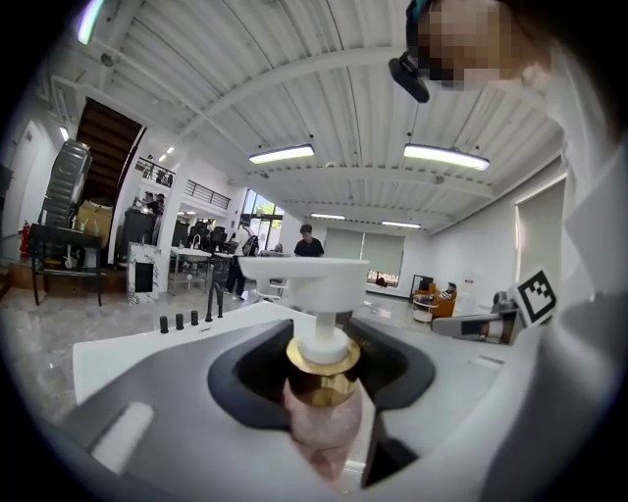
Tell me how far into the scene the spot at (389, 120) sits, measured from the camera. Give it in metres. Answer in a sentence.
The spot at (389, 120) sits 1.35 meters from the camera.
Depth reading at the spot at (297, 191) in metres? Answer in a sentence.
From where the picture was taken, the spot at (297, 191) is about 4.06 meters away.
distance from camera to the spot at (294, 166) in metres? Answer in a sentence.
The camera's distance to the spot at (294, 166) comes out to 2.81 meters.
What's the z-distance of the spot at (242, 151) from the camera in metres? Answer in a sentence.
The spot at (242, 151) has a depth from the camera of 2.29 meters.
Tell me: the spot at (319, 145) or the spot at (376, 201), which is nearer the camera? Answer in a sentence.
Of the spot at (319, 145) and the spot at (376, 201), the lower depth value goes to the spot at (319, 145).
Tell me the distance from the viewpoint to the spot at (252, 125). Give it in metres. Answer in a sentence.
Seen from the camera, the spot at (252, 125) lies at a depth of 1.74 meters.
